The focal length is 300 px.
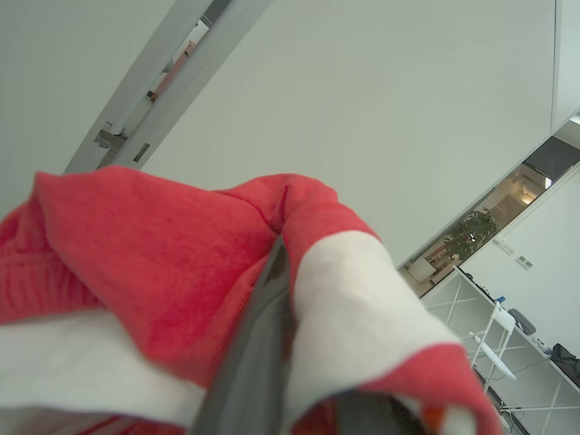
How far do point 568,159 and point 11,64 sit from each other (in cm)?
456.6

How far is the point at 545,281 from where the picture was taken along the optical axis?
3151mm

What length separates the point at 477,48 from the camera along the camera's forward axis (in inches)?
23.21

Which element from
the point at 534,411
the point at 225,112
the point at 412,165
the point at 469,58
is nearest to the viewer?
the point at 225,112

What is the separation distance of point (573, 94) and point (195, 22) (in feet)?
3.705

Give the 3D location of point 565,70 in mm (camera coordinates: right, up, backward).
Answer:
(753, 401, -763)

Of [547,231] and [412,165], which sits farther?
[547,231]

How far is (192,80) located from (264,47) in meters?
0.116

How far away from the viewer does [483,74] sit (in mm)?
646

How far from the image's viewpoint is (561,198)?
3.317m

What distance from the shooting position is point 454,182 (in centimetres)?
92.8

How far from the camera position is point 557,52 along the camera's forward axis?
0.699 metres

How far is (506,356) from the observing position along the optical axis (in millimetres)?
3093

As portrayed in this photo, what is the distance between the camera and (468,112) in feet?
2.345

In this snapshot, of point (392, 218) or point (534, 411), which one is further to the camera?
point (534, 411)

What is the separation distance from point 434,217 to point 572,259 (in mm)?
3312

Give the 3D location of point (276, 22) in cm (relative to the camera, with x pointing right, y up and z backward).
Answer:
(-1.9, 27.7, -41.6)
